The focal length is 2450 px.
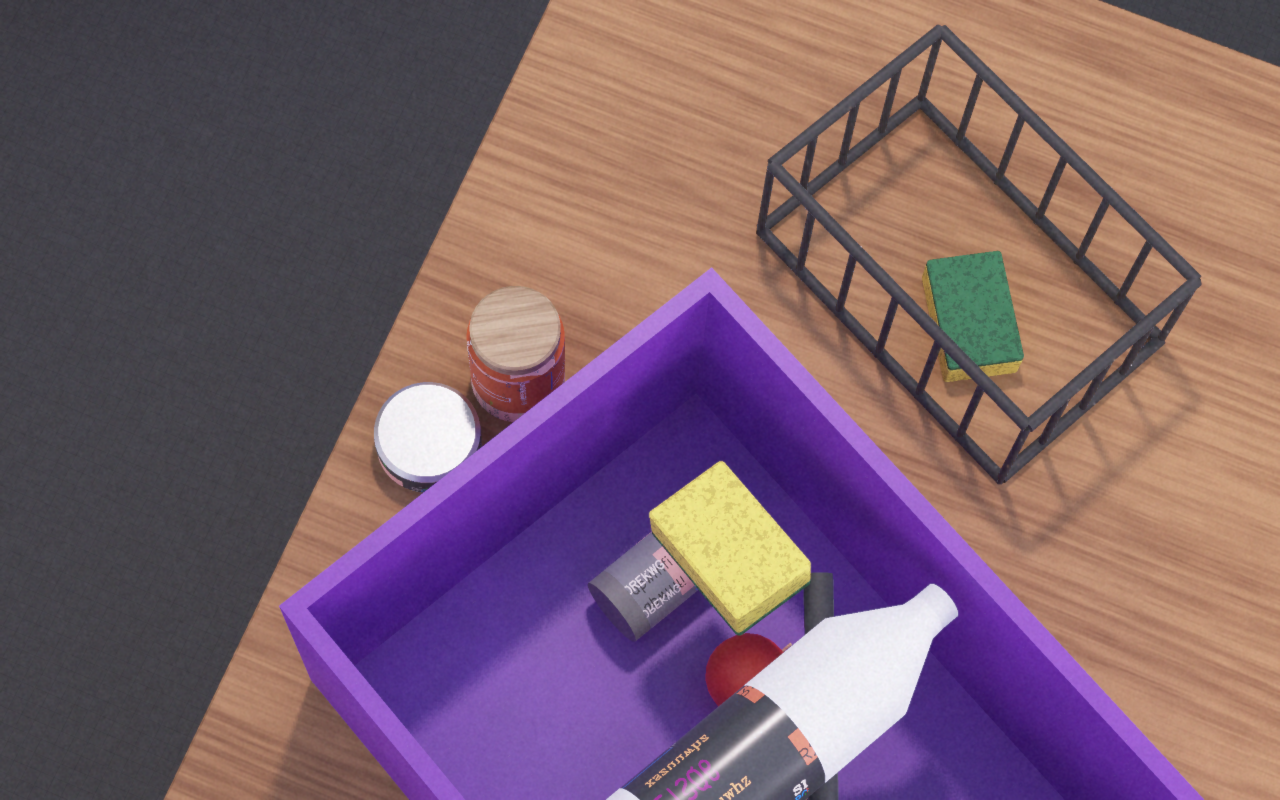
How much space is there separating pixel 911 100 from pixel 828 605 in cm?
51.6

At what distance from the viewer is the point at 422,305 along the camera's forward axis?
2027 millimetres

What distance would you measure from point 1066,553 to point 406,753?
23.30 inches

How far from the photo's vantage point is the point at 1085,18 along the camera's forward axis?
2.13 m

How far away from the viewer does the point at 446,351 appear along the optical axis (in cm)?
201.4

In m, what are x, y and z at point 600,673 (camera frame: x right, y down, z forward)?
(-0.031, 0.214, 1.922)

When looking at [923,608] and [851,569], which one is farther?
[851,569]

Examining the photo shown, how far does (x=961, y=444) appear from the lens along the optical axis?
1989 millimetres

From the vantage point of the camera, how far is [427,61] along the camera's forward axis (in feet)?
10.18

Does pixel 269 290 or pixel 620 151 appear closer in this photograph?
pixel 620 151

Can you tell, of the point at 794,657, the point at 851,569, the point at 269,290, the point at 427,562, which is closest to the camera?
the point at 794,657

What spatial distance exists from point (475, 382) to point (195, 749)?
0.36 metres

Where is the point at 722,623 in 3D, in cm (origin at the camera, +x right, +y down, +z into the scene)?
(6.5, 17.7, 193.8)

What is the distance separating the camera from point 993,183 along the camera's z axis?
2.08 m

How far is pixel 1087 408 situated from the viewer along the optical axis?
2000mm

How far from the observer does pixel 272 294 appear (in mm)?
2989

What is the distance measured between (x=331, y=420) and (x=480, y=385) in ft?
3.35
